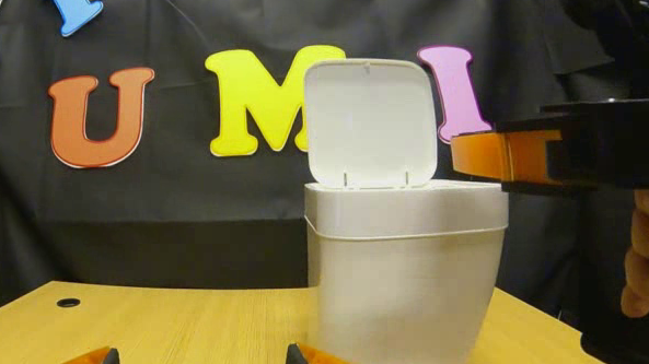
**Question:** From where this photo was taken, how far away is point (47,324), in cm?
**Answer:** Close to 40.1 centimetres.

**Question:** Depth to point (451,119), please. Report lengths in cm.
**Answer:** Roughly 79.5 centimetres from the viewpoint.

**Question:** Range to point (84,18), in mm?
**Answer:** Estimated at 684 millimetres.

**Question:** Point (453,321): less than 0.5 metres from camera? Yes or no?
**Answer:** Yes.

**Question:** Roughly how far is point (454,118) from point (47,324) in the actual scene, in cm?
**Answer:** About 97.2 centimetres.

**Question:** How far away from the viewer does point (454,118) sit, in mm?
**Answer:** Around 796 millimetres.

